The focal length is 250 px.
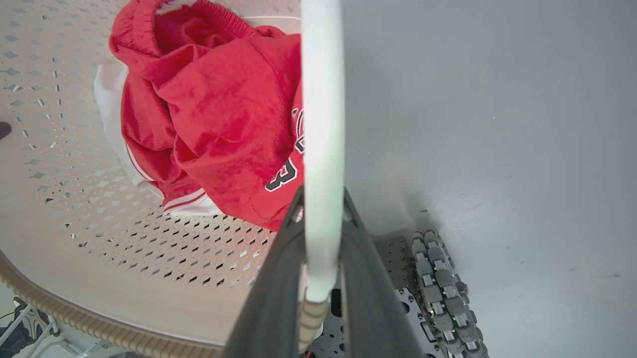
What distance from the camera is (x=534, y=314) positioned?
434mm

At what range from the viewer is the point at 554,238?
0.395 m

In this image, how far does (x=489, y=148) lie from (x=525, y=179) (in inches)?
2.99

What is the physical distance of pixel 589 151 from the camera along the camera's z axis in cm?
35.2

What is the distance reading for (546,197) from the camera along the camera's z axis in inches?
15.06

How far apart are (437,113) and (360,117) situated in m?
0.125

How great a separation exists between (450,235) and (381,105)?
0.871 feet

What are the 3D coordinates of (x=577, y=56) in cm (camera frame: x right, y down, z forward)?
(37.3, -17.0, 32.8)

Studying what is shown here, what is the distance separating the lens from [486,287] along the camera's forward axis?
0.447 metres

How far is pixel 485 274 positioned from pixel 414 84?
1.202 ft

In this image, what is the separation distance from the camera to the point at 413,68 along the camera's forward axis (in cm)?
39.1

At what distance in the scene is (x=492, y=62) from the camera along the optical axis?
1.175ft

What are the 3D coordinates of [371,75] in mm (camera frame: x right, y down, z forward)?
(93, -168, 409)

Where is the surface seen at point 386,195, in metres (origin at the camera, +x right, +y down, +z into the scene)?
(0.131, 0.037, 0.456)

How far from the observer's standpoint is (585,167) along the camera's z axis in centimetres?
35.7

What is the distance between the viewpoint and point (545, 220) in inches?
15.42

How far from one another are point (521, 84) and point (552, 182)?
0.163 meters

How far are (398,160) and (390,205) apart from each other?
0.087 m
